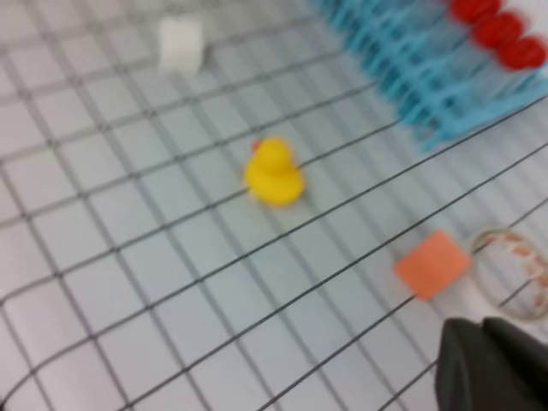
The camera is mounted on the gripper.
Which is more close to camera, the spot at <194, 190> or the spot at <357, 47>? The spot at <194, 190>.
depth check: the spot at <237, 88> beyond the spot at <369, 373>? Yep.
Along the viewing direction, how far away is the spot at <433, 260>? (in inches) Around 15.9 inches.
